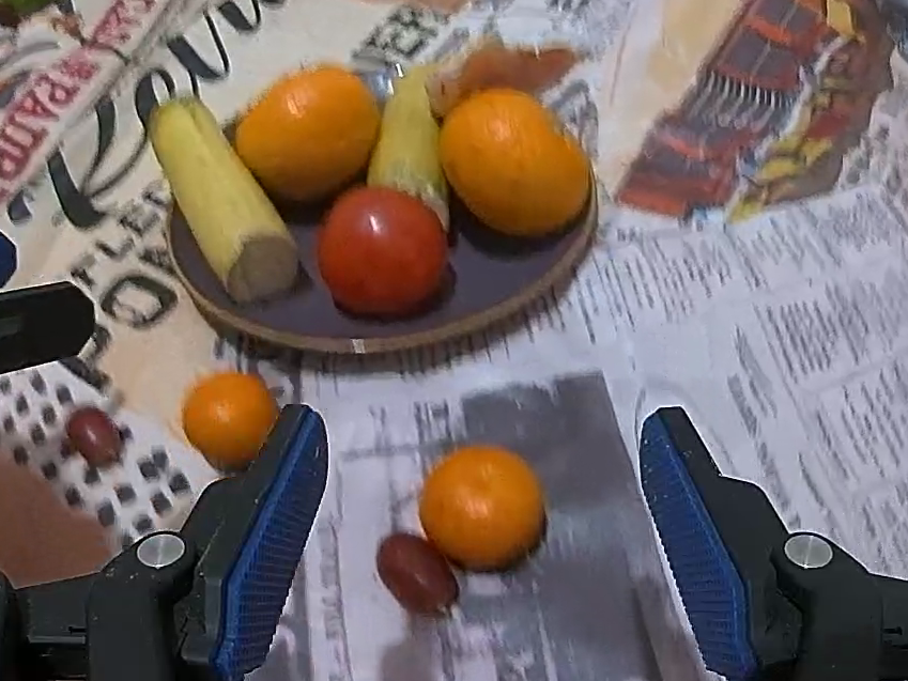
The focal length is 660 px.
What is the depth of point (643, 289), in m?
0.262
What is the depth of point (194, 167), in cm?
25.8
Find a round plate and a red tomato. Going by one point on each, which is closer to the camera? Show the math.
Round plate: pixel (495, 274), depth ≈ 26.7 cm
Red tomato: pixel (382, 241), depth ≈ 23.3 cm
Compare the depths: 23.3 < 26.7
Closer: red tomato
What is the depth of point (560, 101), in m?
0.350
